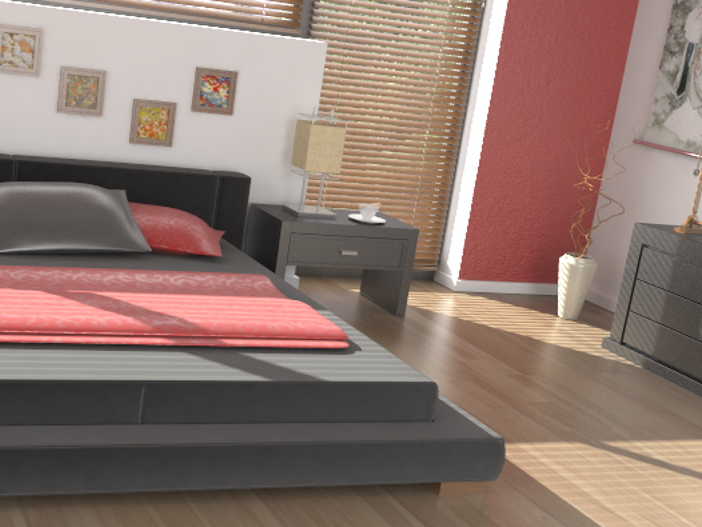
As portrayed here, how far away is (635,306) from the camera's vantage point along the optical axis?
5487 millimetres

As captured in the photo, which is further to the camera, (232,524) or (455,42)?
(455,42)

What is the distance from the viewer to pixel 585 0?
20.7ft

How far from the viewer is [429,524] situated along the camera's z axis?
3.30 meters

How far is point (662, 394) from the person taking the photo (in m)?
5.01

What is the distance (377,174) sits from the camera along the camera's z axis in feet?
20.5

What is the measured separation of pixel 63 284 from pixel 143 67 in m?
1.65

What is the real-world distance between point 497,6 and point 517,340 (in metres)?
1.80

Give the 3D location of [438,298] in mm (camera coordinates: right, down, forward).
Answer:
(450, 182, 6169)

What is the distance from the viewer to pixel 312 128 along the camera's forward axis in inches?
212

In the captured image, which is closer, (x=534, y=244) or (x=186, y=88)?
(x=186, y=88)

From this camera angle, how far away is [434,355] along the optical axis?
5.06m

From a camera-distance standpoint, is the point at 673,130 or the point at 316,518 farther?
the point at 673,130

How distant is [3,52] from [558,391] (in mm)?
2720

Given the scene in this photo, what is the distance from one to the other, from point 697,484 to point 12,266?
2.43 meters

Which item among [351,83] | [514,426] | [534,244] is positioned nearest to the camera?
[514,426]

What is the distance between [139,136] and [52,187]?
0.84 metres

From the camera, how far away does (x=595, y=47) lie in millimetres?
6412

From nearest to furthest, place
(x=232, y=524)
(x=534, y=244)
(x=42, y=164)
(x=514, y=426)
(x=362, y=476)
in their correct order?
(x=232, y=524) → (x=362, y=476) → (x=514, y=426) → (x=42, y=164) → (x=534, y=244)

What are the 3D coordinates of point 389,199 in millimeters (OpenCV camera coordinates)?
(199, -337, 6328)

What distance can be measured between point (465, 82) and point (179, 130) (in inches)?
66.3

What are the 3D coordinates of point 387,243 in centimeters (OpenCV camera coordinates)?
(17, -9, 554)

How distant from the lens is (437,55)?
6.24 meters
